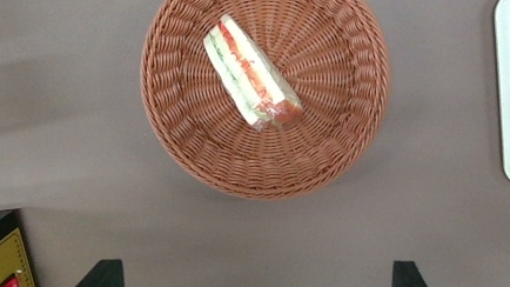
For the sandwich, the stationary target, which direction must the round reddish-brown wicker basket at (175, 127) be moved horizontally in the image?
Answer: Right.
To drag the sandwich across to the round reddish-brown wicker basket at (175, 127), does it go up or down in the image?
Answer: Down.
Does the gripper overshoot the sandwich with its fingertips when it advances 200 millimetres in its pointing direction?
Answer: No.
